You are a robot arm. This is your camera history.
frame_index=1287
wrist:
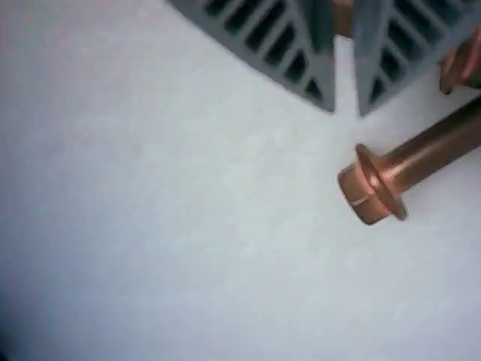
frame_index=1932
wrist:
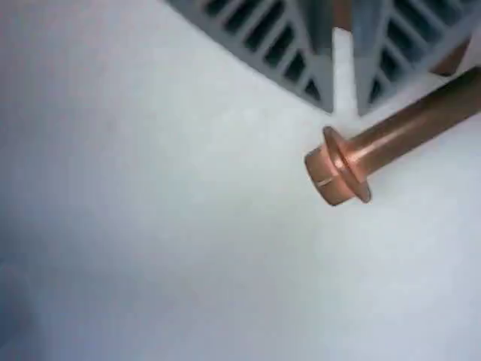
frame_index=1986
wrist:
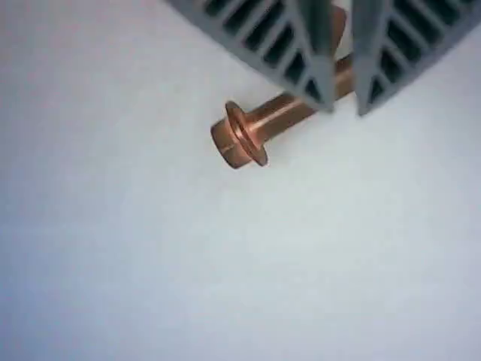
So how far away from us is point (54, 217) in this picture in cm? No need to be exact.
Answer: 23cm
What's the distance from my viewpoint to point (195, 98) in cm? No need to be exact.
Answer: 27cm
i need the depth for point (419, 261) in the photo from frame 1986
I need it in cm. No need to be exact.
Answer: 20cm
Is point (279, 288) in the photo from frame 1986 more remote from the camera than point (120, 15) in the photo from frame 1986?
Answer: No
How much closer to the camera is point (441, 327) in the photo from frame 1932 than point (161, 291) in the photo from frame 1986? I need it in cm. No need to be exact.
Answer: 4cm
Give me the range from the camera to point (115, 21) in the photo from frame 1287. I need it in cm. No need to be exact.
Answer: 24cm
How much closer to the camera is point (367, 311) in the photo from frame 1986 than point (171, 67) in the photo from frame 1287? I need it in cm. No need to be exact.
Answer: 4cm
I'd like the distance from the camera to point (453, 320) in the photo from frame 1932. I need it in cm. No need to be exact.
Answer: 17cm
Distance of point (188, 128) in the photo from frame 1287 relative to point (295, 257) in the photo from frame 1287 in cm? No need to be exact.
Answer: 10cm
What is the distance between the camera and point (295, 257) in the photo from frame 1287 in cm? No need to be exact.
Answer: 17cm
